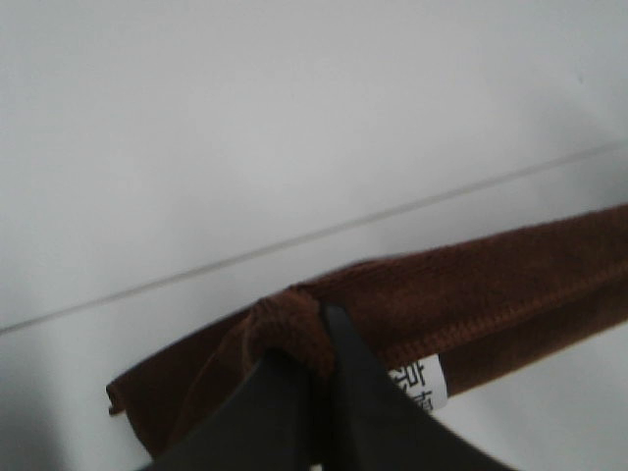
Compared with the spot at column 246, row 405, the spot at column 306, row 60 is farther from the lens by 44.2 cm.
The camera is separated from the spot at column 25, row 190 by 38.1 cm.
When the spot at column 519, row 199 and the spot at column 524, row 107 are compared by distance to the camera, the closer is the spot at column 519, row 199.
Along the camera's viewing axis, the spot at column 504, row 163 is 45.5 cm out.
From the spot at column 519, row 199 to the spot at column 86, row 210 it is 36.1 cm.
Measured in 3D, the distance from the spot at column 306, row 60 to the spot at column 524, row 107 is 23.3 cm.
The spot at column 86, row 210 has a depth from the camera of 37.6 cm.
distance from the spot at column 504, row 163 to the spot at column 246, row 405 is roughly 43.2 cm
